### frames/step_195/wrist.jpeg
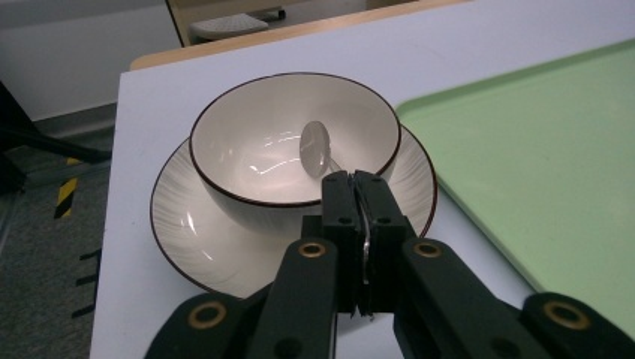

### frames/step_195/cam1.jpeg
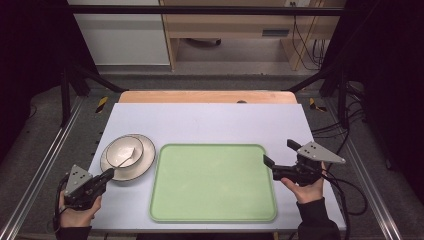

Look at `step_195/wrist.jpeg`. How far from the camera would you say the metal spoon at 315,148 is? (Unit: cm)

21.0 cm

